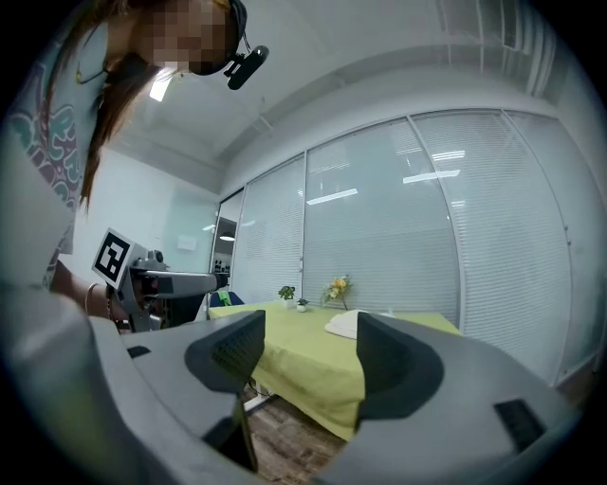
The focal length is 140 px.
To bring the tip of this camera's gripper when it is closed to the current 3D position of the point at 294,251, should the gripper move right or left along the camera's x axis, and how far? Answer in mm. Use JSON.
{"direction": "left", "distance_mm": 96}

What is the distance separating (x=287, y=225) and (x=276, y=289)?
1.979ft

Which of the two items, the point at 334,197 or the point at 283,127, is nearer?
the point at 334,197

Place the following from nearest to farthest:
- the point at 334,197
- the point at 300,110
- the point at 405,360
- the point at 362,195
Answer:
the point at 405,360, the point at 362,195, the point at 334,197, the point at 300,110

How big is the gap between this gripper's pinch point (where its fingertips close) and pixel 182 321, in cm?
19.6

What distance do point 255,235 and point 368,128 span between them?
1.63 meters

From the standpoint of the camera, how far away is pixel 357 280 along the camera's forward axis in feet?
2.98

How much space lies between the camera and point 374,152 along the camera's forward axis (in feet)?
3.30

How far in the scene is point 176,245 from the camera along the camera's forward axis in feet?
6.00

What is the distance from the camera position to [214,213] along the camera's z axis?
96.86 inches

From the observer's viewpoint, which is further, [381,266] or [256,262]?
[256,262]

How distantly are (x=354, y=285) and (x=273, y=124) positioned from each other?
2800 millimetres

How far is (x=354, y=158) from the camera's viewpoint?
3.606ft

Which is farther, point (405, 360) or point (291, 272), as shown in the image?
point (291, 272)

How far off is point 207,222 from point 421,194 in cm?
302.3

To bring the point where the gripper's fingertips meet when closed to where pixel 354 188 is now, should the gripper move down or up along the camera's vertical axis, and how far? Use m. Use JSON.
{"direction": "up", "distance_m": 0.478}

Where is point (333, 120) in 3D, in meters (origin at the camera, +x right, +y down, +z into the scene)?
(0.309, -1.395, 1.330)

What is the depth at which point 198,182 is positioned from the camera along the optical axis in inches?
86.85

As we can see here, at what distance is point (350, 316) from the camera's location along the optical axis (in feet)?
1.98

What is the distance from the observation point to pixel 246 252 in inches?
64.27

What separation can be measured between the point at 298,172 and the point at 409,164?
1050 mm

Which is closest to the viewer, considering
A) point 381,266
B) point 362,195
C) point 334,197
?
point 381,266

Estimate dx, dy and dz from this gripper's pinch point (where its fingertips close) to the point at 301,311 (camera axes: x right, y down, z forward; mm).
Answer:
(-25, 372, 715)

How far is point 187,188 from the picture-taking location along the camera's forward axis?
2.02m

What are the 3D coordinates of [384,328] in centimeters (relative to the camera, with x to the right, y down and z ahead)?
(4.2, 4.7, 6.5)

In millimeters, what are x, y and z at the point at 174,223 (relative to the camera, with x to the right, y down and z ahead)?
(-2154, -308, 1816)

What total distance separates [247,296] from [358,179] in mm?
1603
